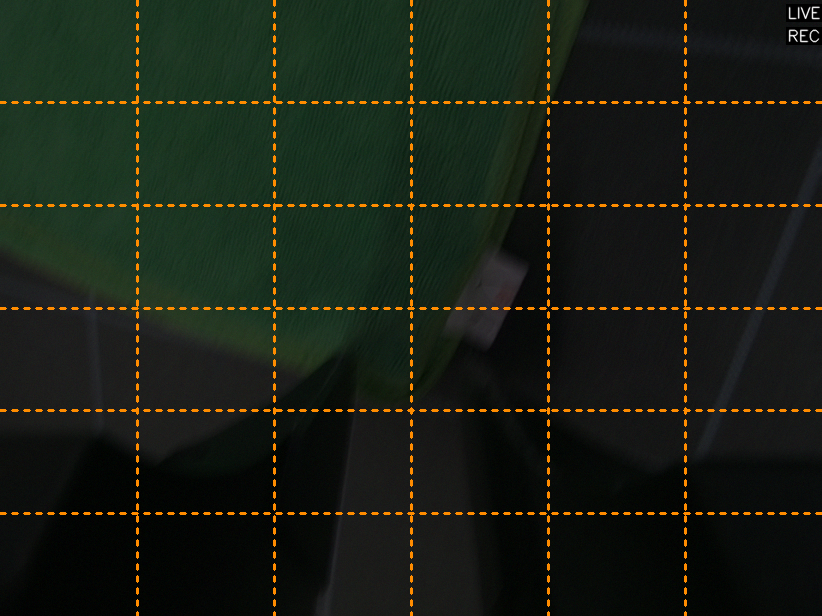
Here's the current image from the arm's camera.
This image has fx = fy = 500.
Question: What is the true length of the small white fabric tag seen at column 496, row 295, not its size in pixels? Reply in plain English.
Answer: It measures roughly 1.0 inches.

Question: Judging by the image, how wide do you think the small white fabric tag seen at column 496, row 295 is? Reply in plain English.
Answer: I'd estimate 0.5 inches.

